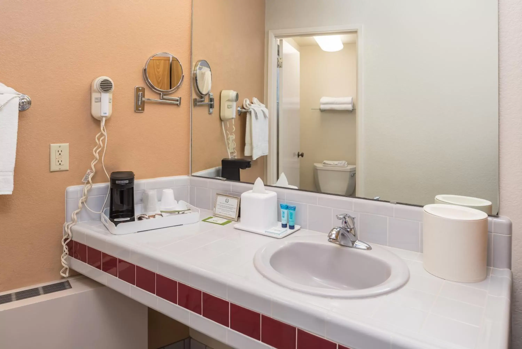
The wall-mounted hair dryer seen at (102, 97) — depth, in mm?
Approximately 1643 mm
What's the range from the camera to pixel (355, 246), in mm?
Approximately 1406 mm
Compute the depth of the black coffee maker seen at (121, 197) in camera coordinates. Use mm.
Approximately 1637 mm
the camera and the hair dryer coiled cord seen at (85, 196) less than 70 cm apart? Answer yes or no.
No
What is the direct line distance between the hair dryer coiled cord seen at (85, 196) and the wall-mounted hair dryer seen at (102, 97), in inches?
Approximately 16.2 in
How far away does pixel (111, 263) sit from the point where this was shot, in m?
Approximately 1.483 m
